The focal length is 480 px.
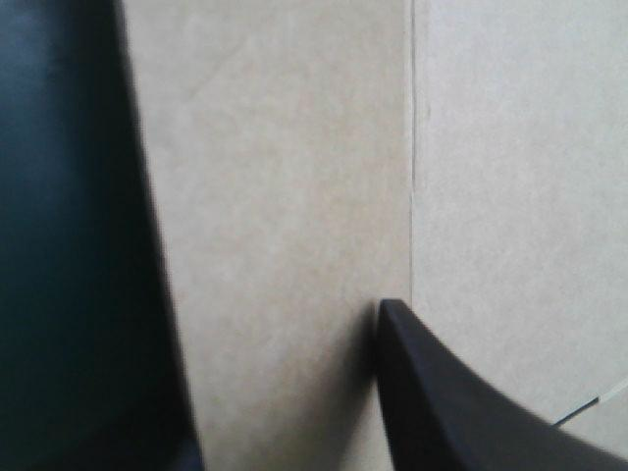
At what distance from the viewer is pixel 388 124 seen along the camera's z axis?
12.4cm

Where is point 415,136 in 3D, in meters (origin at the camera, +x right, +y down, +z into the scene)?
(0.032, -0.023, 0.149)

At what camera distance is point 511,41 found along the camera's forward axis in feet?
0.535

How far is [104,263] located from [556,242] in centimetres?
17.0

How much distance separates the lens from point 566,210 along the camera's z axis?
0.197 metres

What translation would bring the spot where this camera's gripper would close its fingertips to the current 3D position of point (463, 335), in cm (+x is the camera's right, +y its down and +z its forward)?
(5.5, 1.4, 6.1)

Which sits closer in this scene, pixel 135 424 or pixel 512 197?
pixel 135 424

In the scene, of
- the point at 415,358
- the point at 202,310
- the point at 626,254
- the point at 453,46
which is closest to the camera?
the point at 202,310

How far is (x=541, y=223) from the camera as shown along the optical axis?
18.9 cm

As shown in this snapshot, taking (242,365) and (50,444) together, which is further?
(50,444)

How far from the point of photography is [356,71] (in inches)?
4.07

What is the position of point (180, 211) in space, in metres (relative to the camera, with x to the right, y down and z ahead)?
(-0.015, 0.000, 0.058)

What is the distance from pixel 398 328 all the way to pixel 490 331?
106mm

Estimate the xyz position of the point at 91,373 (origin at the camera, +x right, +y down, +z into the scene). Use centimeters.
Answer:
(-5.0, 3.7, 11.3)

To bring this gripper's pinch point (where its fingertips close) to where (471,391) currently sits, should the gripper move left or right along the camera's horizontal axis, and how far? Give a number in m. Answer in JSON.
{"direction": "right", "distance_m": 0.024}

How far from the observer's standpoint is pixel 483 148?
165 mm

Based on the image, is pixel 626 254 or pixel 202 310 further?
pixel 626 254

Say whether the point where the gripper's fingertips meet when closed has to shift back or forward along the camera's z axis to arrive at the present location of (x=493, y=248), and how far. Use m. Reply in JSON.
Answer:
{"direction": "forward", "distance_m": 0.060}

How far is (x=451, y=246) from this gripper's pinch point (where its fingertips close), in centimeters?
7.0

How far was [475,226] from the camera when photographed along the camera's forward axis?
0.170m

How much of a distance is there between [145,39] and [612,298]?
24.9 cm

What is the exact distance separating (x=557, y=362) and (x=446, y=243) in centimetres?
10.0

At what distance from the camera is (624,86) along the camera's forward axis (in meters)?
0.202

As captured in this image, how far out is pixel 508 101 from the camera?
0.549ft

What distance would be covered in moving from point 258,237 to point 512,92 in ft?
0.428

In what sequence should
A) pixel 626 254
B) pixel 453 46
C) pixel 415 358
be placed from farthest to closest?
pixel 626 254 → pixel 453 46 → pixel 415 358
